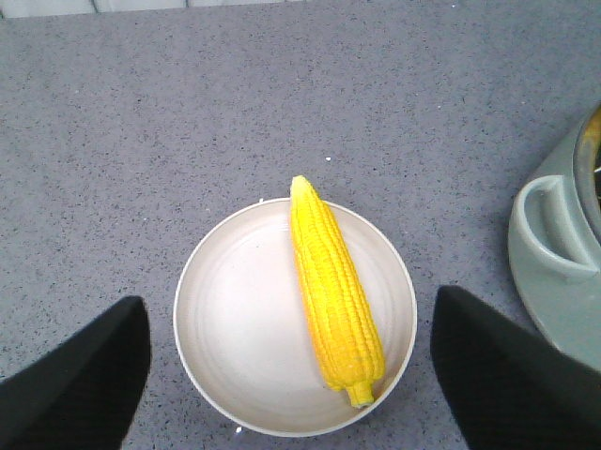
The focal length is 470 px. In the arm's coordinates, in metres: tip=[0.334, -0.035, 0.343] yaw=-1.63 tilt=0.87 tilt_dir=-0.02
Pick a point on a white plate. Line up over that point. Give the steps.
White plate: pixel (242, 339)
Spot straight below the gripper: (298, 410)
Gap right in the picture ≈ -0.045 m
Gap up in the picture ≈ 0.053 m
Picture right, in the arm's axes = (cos(yaw), sin(yaw)) = (cos(-1.63), sin(-1.63)) = (-0.059, -0.998)
Picture up, in the arm's axes = (-sin(yaw), cos(yaw)) = (0.998, -0.059)
Move = gap right × picture right + gap up × picture up = -0.045 × (-0.059, -0.998) + 0.053 × (0.998, -0.059) = (0.056, 0.042) m
Goal = tip + move = (0.334, -0.035) + (0.056, 0.042) = (0.390, 0.007) m
Distance to move = √(0.056² + 0.042²) = 0.070 m
Lined up before the move (within 0.02 m)? 0.070 ≥ 0.02, so no
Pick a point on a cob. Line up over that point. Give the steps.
Cob: pixel (347, 346)
Spot straight below the gripper: (298, 410)
Gap right in the picture ≈ 0.037 m
Gap up in the picture ≈ 0.039 m
Picture right, in the arm's axes = (cos(yaw), sin(yaw)) = (cos(-1.63), sin(-1.63)) = (-0.059, -0.998)
Picture up, in the arm's axes = (-sin(yaw), cos(yaw)) = (0.998, -0.059)
Move = gap right × picture right + gap up × picture up = 0.037 × (-0.059, -0.998) + 0.039 × (0.998, -0.059) = (0.037, -0.039) m
Goal = tip + move = (0.334, -0.035) + (0.037, -0.039) = (0.371, -0.074) m
Distance to move = √(0.037² + (-0.039)²) = 0.054 m
Lined up before the move (within 0.02 m)? 0.054 ≥ 0.02, so no
